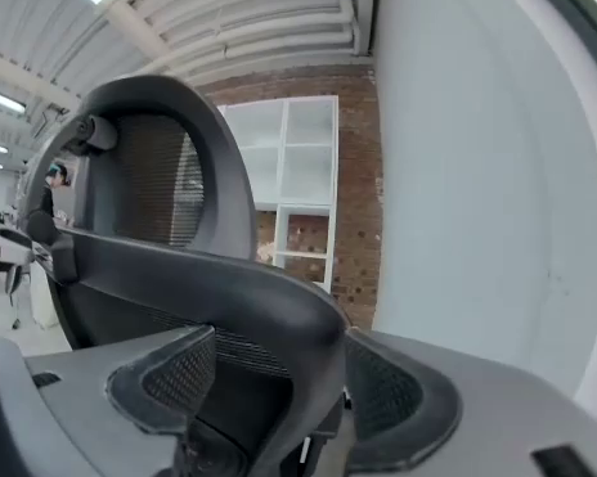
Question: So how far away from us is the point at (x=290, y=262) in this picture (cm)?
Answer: About 127.4 centimeters.

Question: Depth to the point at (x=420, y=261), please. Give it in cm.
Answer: About 65.5 centimeters.

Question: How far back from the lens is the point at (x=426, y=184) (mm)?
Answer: About 623 millimeters.

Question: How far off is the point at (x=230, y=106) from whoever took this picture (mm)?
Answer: About 1062 millimeters.

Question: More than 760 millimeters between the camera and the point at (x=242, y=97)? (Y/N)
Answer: Y.

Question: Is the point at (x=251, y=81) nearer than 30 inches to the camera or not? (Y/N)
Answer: N.

